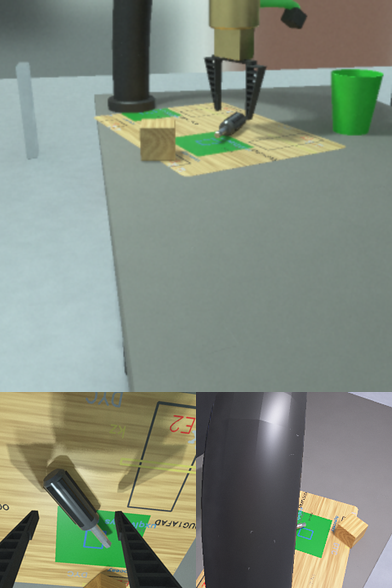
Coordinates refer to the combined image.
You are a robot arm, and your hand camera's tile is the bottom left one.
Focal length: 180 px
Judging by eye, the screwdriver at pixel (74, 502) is 6.4in from the camera.
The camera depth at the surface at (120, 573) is 10.1in.
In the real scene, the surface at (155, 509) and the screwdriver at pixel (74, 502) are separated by 3.7in, point to point.
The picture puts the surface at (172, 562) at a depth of 9.8in.
